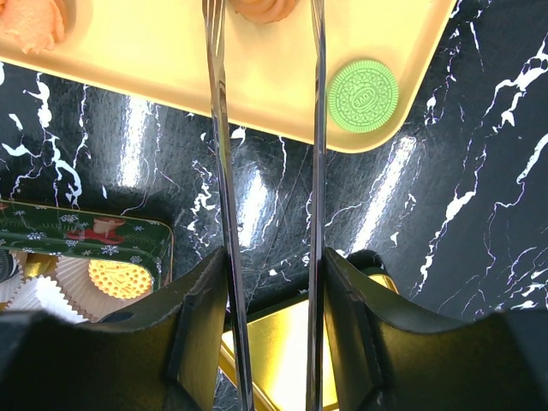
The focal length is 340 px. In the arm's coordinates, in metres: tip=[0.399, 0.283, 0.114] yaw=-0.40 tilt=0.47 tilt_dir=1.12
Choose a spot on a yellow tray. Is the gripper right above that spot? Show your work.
Yellow tray: pixel (139, 47)
Going straight down, the gripper lands at: (271, 180)
Error right in the picture ~ -0.077 m
Error up in the picture ~ 0.088 m
Picture right, in the arm's axes = (cos(yaw), sin(yaw)) = (cos(-0.40), sin(-0.40)) = (0.921, -0.389)
Picture up, in the arm's axes = (-sin(yaw), cos(yaw)) = (0.389, 0.921)
Move = error right * picture right + error up * picture up = -0.077 * (0.921, -0.389) + 0.088 * (0.389, 0.921) = (-0.037, 0.111) m
Target = tip + move = (0.399, 0.283) + (-0.037, 0.111) = (0.362, 0.394) m
Length of the move = sqrt((-0.037)**2 + 0.111**2) = 0.117 m
Lined up (within 0.02 m)? 0.117 >= 0.02, so no
